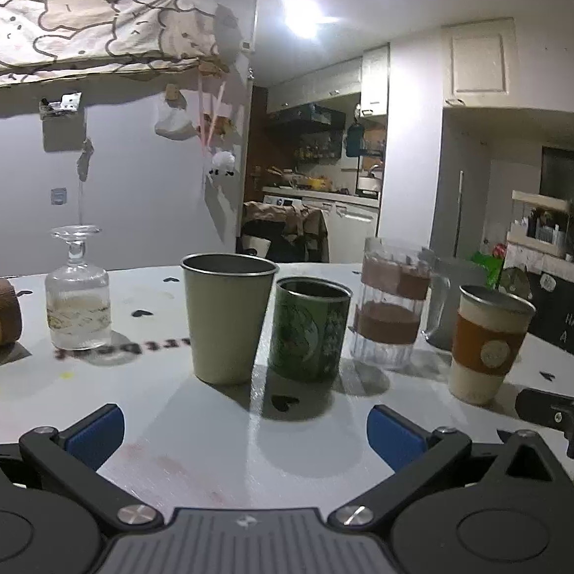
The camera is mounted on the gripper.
The estimated width of the green can is 6.6 centimeters.
The depth of the beige cup located at x=228, y=287 is 27.5 centimeters.
Measured in 3D, the distance from the beige cup located at x=228, y=287 to the green can located at x=310, y=307 is 7.7 centimeters.
